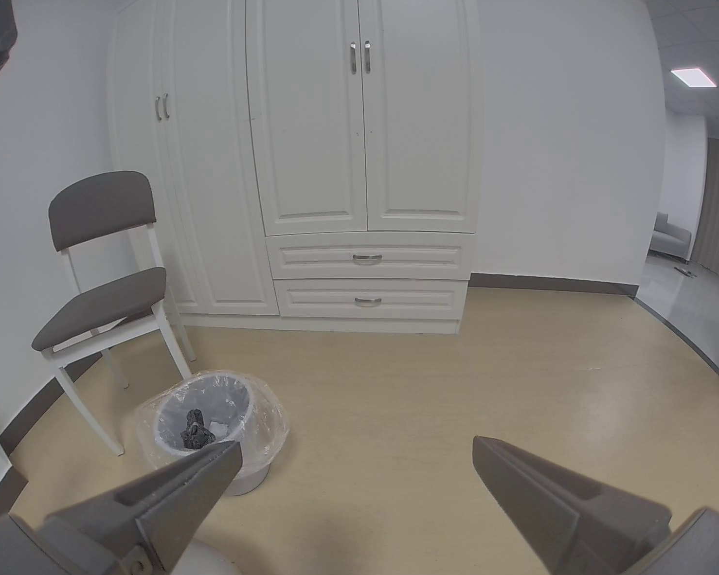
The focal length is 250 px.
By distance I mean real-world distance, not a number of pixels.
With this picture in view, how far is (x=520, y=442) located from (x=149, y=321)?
3.432ft

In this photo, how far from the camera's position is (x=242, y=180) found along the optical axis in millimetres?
875

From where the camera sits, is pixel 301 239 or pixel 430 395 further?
pixel 301 239

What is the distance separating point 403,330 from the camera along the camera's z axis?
1.078 meters

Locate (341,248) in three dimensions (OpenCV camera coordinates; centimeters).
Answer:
(-6.8, -14.6, 95.0)

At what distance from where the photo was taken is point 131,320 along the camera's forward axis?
0.492 meters

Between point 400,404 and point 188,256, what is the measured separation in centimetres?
109.1

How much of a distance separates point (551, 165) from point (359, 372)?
1.531 m

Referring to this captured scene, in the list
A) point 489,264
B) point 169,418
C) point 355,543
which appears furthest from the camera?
point 489,264

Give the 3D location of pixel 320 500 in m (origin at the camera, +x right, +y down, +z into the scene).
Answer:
(-0.089, 0.486, 0.456)

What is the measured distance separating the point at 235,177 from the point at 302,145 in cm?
28.7

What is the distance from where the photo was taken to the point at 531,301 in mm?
1352

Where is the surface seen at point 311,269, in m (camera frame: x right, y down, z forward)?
(-0.191, -0.072, 0.998)

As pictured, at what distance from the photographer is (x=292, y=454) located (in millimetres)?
573

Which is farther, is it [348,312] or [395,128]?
[348,312]

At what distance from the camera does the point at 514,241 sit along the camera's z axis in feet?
4.569

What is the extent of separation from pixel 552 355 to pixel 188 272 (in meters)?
1.676

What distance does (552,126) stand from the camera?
108.9 centimetres

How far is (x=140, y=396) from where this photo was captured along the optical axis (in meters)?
0.721

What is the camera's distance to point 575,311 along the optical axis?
121.7cm

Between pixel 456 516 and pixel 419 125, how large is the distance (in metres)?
1.092

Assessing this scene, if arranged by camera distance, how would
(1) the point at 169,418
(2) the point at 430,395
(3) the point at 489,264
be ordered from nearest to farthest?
(1) the point at 169,418 → (2) the point at 430,395 → (3) the point at 489,264

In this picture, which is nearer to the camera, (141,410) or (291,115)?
(141,410)
